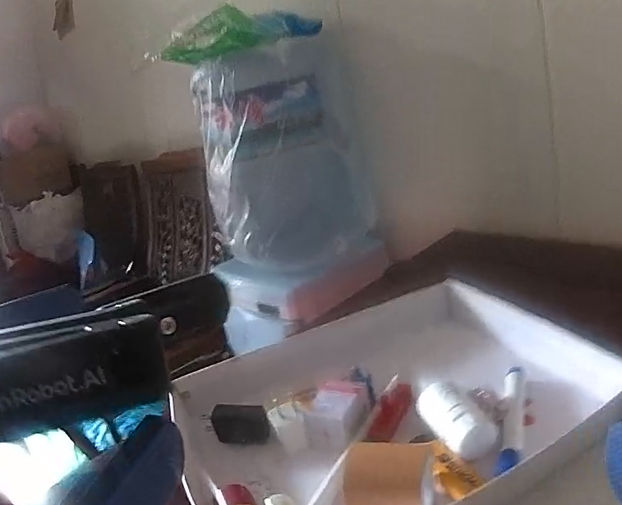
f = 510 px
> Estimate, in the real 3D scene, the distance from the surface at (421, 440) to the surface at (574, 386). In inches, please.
5.4 inches
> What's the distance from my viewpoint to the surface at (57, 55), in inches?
82.7 inches
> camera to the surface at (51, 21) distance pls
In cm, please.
206.6 centimeters
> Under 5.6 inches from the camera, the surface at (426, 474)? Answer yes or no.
no
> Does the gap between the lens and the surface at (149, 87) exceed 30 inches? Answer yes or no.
yes
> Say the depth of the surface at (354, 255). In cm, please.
86.6 centimeters
